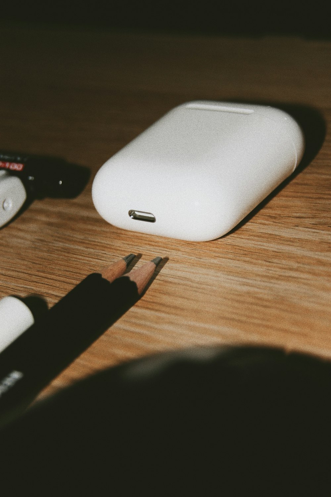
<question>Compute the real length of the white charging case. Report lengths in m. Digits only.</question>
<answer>0.057</answer>
